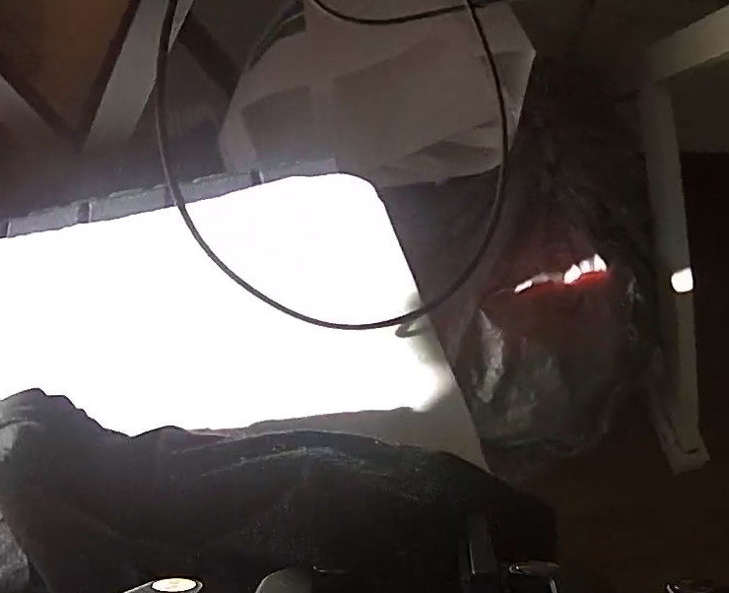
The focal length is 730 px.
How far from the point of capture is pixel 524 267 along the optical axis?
0.80m

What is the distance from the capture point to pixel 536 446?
87.6cm

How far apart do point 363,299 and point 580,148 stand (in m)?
0.60

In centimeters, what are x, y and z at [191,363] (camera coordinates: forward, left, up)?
(37.6, 9.0, -3.4)

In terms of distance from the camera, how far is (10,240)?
0.45 m

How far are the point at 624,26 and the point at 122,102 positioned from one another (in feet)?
2.62

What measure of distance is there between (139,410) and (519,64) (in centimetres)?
52.6

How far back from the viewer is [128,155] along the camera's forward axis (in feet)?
1.60

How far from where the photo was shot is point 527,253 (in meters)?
0.81

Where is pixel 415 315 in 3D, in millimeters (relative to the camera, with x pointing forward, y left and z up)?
(388, -27, -10)

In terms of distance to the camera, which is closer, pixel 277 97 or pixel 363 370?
pixel 363 370

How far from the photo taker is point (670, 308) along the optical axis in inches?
34.45

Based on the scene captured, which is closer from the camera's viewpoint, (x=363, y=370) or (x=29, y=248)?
(x=363, y=370)

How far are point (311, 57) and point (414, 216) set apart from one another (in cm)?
20.7

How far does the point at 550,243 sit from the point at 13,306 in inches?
22.90

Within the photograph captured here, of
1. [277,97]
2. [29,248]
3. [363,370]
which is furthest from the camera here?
[277,97]

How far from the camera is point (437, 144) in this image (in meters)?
0.75

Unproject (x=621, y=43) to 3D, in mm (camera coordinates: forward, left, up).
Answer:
(973, -359, 370)

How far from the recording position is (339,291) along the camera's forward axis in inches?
16.21

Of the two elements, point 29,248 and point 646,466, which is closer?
point 29,248

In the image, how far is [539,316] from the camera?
0.80 m

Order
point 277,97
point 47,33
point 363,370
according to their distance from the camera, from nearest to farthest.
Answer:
point 363,370 < point 277,97 < point 47,33

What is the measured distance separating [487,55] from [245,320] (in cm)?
43.6
